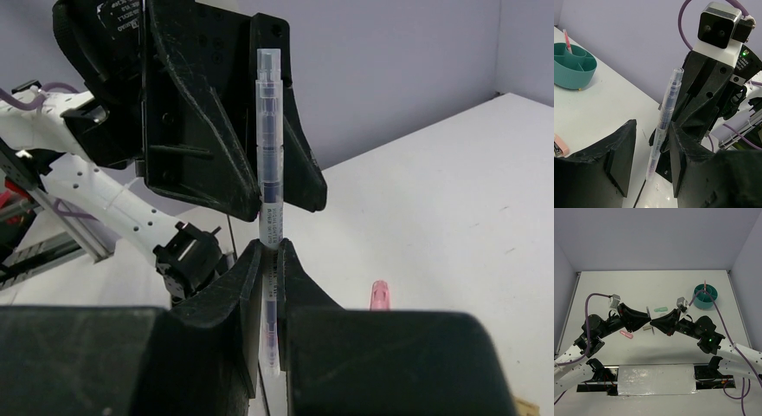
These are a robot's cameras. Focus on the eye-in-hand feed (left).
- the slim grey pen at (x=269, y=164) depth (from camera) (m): 0.128
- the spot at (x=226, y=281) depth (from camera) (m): 0.097
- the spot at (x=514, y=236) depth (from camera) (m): 0.481
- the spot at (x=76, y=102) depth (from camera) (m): 0.334
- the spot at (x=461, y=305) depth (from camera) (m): 0.430
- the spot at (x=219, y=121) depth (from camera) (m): 0.151
